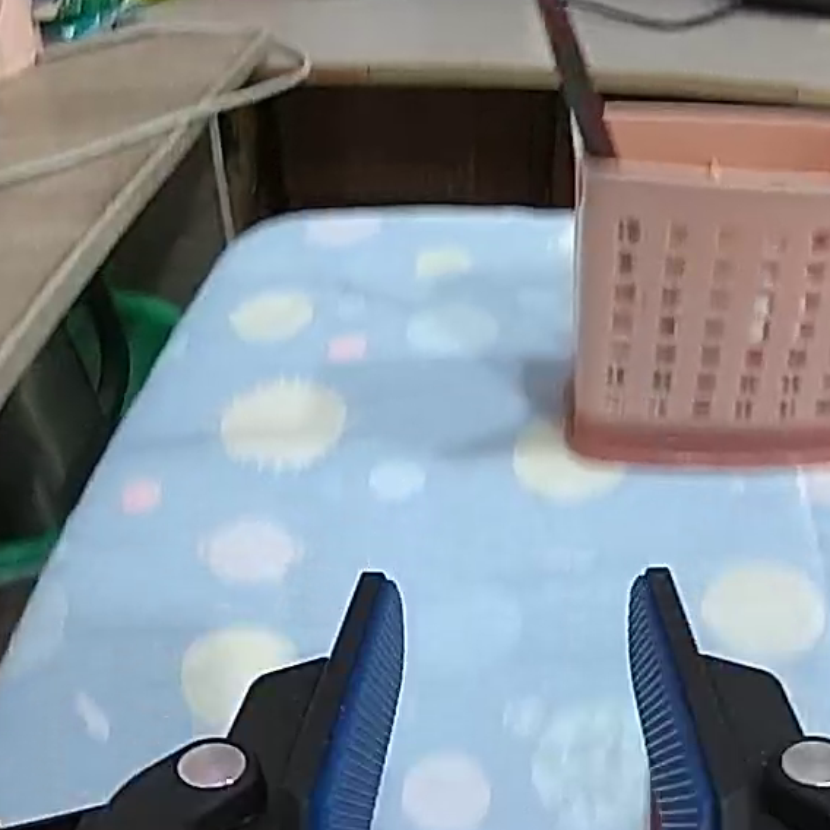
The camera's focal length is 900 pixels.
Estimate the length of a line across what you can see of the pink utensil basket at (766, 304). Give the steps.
Actual span ≈ 15.9 cm
Edges: (775, 466), (789, 111)
Span in the image = √((789 - 775)² + (466 - 111)²) = 355 px
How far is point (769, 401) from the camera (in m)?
0.381
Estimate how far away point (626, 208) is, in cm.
32.8
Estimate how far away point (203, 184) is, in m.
0.754
